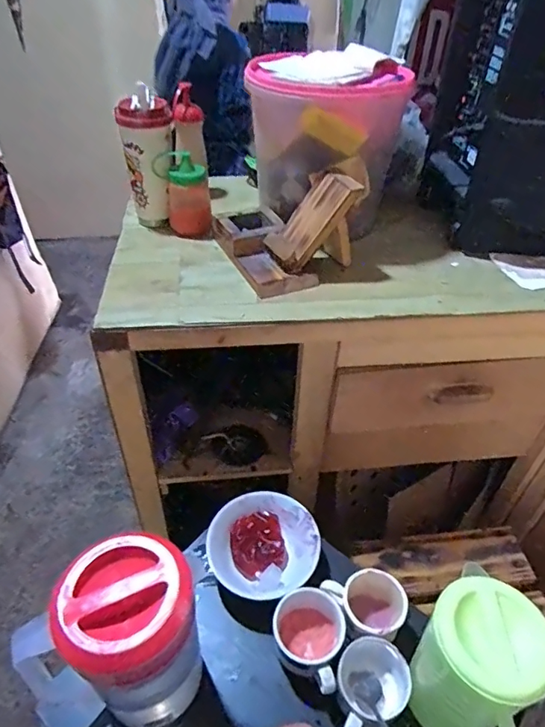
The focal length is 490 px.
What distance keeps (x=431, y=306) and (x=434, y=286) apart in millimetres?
51

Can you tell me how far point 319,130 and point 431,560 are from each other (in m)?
0.714

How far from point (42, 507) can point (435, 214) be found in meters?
1.508

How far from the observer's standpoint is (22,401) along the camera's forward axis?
2.000 m

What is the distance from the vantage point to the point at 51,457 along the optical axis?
1.793 m

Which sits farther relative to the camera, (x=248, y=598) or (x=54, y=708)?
(x=248, y=598)

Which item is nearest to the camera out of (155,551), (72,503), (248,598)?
(155,551)

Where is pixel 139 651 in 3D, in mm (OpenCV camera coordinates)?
(-114, 248, 420)

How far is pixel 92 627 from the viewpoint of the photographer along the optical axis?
0.439 metres

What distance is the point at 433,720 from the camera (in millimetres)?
557

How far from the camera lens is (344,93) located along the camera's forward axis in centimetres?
66.8

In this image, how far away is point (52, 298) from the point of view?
7.686 feet

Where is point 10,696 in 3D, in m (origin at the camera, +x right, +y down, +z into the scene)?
(-0.681, 0.868, 1.273)

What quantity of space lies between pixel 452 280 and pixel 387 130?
24.7cm

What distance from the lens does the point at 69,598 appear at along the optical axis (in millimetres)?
449

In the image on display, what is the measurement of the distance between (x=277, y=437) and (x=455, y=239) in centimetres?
46.2

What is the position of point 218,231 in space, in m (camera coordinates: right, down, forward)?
(-0.089, -0.219, 0.807)

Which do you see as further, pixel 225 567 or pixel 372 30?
pixel 372 30

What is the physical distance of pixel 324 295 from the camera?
0.707 meters

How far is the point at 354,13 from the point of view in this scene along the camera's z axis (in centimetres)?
129.3

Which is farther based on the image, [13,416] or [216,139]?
[13,416]

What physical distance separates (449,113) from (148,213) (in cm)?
54.7

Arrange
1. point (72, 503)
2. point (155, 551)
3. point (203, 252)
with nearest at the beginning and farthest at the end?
1. point (155, 551)
2. point (203, 252)
3. point (72, 503)
